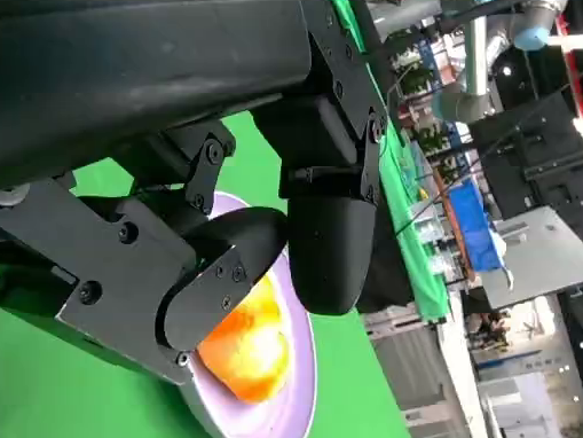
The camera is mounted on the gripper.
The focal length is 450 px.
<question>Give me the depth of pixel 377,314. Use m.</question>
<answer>1.243m</answer>
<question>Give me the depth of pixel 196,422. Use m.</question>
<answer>0.281m</answer>
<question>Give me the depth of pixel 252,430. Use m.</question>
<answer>0.314m</answer>
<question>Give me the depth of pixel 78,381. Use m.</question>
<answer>0.217m</answer>
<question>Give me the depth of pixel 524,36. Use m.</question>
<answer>1.600m</answer>
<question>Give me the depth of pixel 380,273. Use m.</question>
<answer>1.149m</answer>
